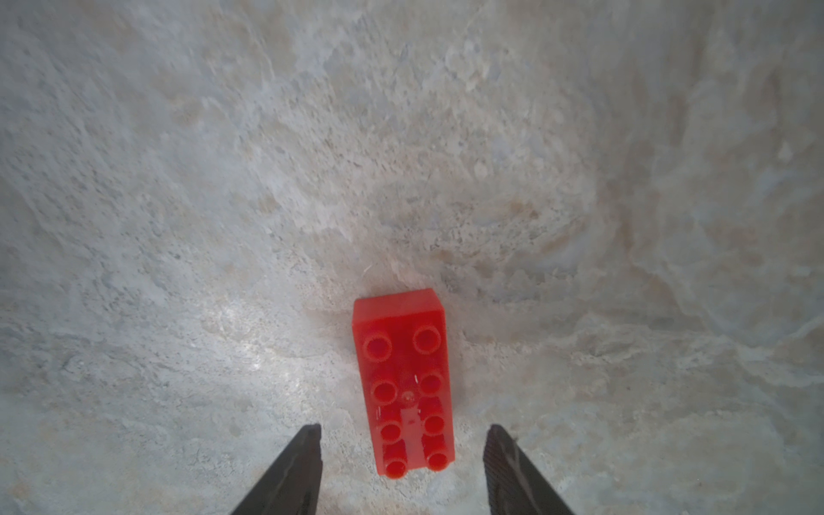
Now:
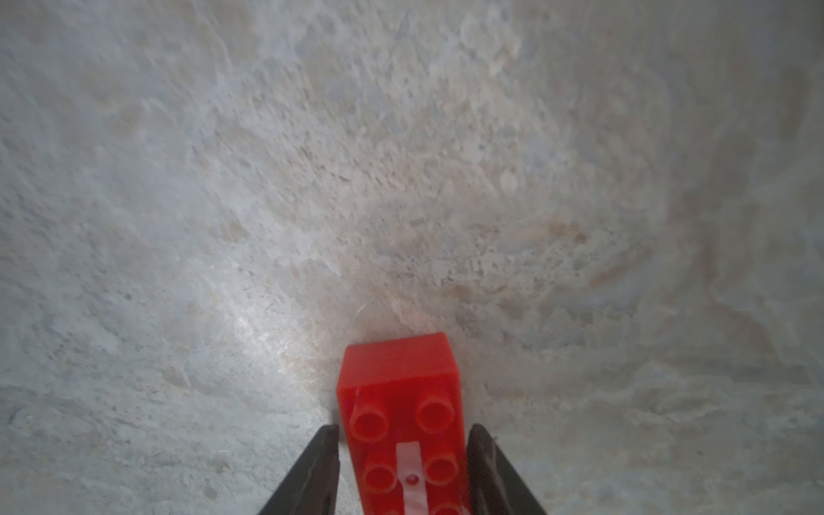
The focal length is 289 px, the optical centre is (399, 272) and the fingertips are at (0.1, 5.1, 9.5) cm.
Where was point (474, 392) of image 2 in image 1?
[455, 339]
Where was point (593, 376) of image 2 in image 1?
[546, 324]
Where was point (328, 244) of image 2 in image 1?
[343, 216]
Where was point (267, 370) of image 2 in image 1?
[290, 320]
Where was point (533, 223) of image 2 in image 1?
[499, 202]
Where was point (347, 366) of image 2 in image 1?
[357, 310]
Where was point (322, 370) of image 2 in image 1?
[334, 320]
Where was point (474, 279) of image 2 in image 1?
[455, 245]
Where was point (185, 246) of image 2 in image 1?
[228, 215]
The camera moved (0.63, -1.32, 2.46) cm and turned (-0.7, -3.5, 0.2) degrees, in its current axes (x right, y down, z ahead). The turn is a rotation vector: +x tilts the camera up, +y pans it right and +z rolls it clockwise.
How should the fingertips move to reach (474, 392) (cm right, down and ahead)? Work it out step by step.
Same point in image 1: (455, 339)
Lens distortion: small
Corrected for the turn = (455, 339) rotated by (0.7, 3.5, -0.2) degrees = (474, 336)
Parallax in y = 336 − 392 = -56 px
Pixels from centre = 336 − 272 = 64 px
Depth = (focal length × move down − pixels from centre × move ahead) / parallax = (289 × (-1.32) − 64 × 2.46) / (-56) = (-381.48 − 157.44) / (-56) = -538.92 / (-56) = 9.6 cm
Right of the camera ≈ 2.5 cm
Down from the camera ≈ 3.7 cm
Offset = (right, down, depth) − fingertips = (2.5, 3.7, 9.6) − (0.1, 5.1, 9.5) = (2.4, -1.4, 0.1) cm
If I closed now, would that point be between the fingertips? maybe
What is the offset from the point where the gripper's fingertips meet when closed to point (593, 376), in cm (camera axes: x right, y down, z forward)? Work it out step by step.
Same point in image 1: (546, 324)
Lens distortion: small
Corrected for the turn = (546, 324) rotated by (0.7, 3.5, -0.2) degrees = (569, 322)
Parallax in y = 322 − 376 = -54 px
Pixels from centre = 322 − 272 = 50 px
Depth = (focal length × move down − pixels from centre × move ahead) / parallax = (289 × (-1.32) − 50 × 2.46) / (-54) = (-381.48 − 123) / (-54) = -504.48 / (-54) = 9.3 cm
Right of the camera ≈ 6.3 cm
Down from the camera ≈ 3.1 cm
Offset = (right, down, depth) − fingertips = (6.3, 3.1, 9.3) − (0.1, 5.1, 9.5) = (6.2, -2.0, -0.2) cm
If I closed now, would that point be between the fingertips? no
